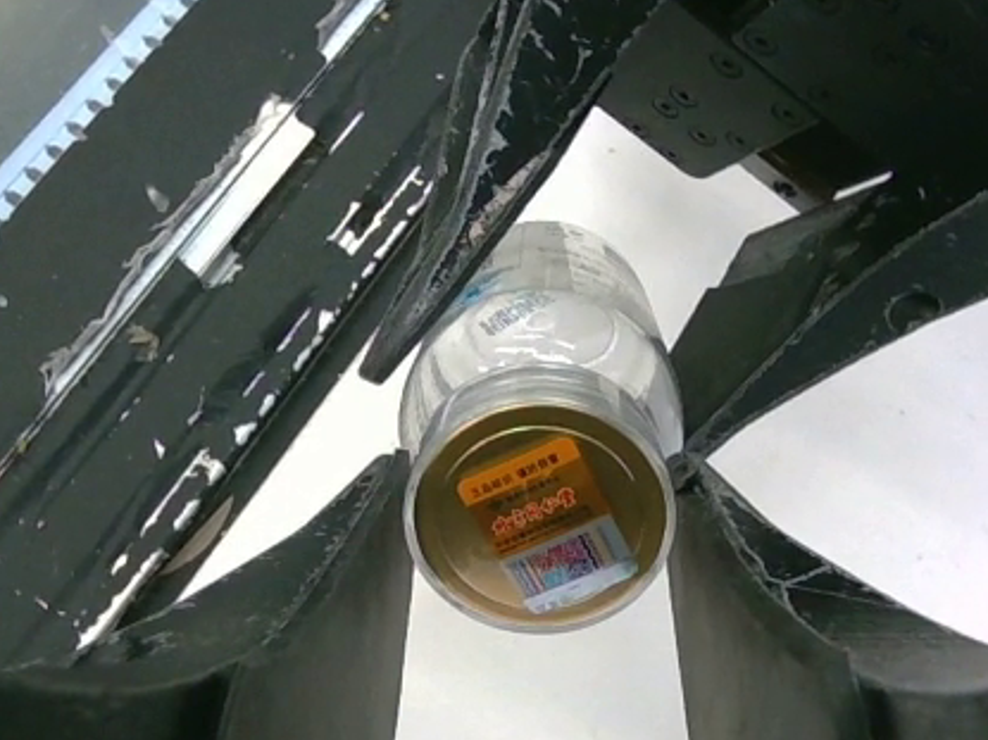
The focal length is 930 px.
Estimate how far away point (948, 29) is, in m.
0.13
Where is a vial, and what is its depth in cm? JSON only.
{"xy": [541, 405], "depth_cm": 12.9}
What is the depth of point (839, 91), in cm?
15.4
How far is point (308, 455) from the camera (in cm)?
33.1
